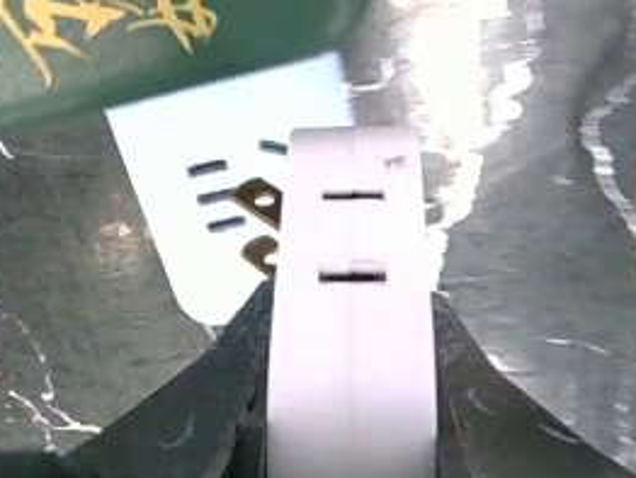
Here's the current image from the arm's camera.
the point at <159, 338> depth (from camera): 23.4 cm.
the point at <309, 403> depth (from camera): 9.2 cm.
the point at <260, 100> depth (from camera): 17.4 cm.
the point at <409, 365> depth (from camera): 9.5 cm.
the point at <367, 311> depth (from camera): 9.9 cm.
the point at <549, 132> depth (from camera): 20.9 cm.
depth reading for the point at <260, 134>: 17.7 cm.
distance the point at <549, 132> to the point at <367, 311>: 12.4 cm.
